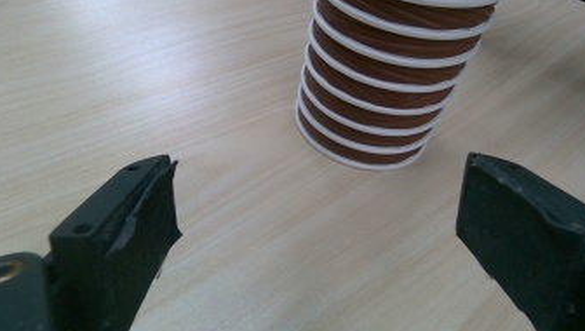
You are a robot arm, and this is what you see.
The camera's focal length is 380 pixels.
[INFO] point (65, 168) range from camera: 0.20 m
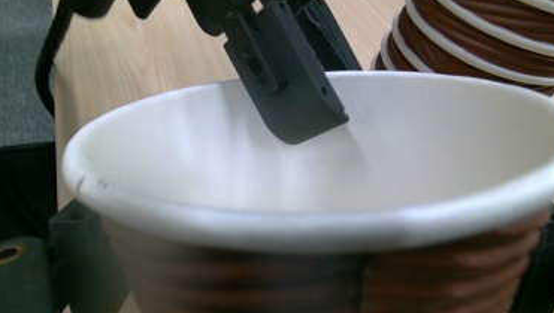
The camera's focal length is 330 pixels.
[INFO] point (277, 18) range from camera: 0.09 m
